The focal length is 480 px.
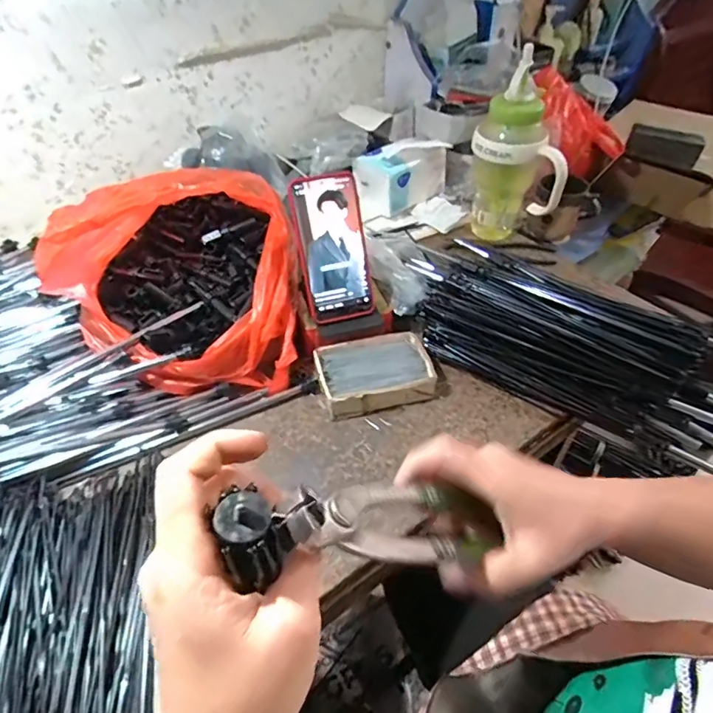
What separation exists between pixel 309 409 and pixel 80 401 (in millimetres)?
246

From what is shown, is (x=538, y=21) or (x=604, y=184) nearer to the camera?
(x=604, y=184)

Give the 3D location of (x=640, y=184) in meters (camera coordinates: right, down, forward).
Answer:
(0.553, -0.334, 0.943)

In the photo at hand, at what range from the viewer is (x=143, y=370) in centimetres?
54.3

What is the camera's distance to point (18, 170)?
67.3 cm

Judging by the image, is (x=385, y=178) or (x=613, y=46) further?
(x=613, y=46)

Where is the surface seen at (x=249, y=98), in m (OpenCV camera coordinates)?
(-0.179, -0.433, 0.812)

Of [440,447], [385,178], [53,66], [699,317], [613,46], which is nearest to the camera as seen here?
[440,447]

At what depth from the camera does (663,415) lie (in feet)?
1.75

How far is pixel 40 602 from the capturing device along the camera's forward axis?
1.266 feet

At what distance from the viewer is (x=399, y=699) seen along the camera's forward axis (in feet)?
3.34

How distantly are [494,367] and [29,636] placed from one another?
0.51 m

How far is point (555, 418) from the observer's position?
551mm

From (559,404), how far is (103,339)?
0.53 metres

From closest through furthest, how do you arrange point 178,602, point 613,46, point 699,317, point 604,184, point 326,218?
point 178,602 → point 326,218 → point 604,184 → point 613,46 → point 699,317

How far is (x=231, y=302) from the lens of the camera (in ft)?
1.86

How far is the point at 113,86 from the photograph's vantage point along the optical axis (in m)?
0.69

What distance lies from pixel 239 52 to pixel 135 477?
652 mm

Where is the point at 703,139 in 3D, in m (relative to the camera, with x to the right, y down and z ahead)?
(0.637, -0.397, 0.888)

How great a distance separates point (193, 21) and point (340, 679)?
1.23 m

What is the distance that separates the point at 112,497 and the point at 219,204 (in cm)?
36.3

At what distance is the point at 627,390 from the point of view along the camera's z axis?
538mm
